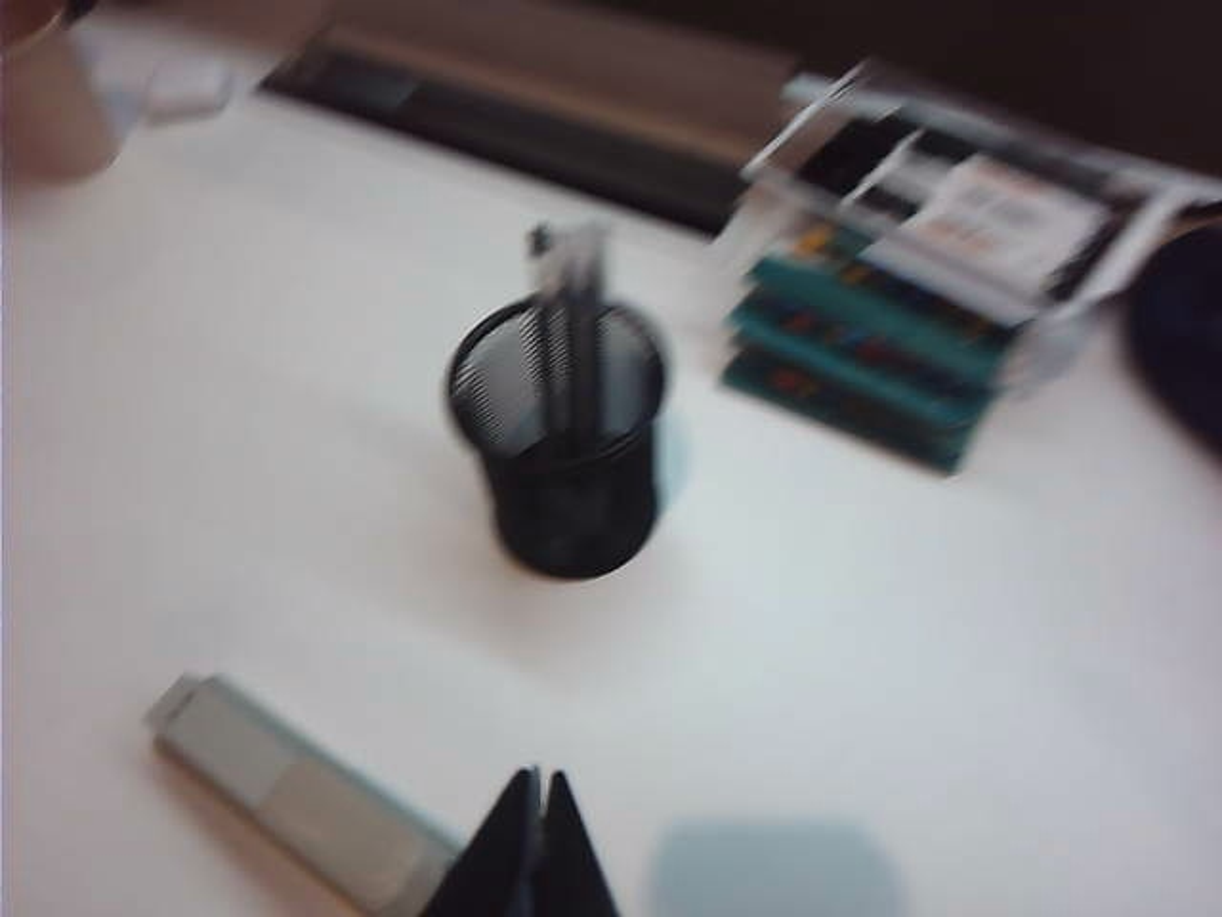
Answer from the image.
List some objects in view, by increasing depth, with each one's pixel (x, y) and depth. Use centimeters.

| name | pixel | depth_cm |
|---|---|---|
| black mesh pen holder | [560, 411] | 38.1 |
| black round object | [1175, 325] | 42.4 |
| beige cup | [54, 123] | 55.4 |
| white plastic object | [191, 88] | 60.7 |

